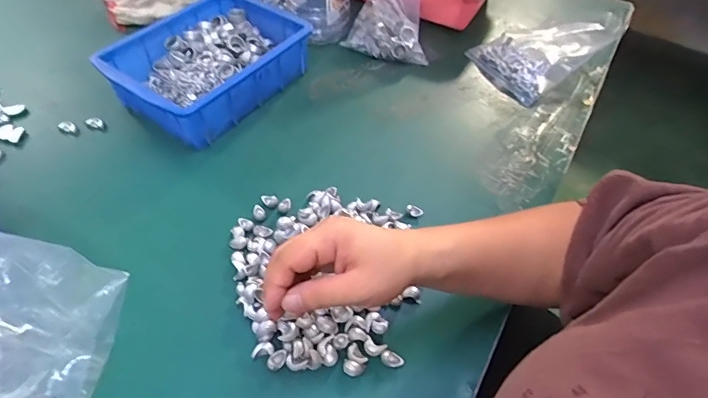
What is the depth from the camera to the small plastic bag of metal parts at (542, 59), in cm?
68.9
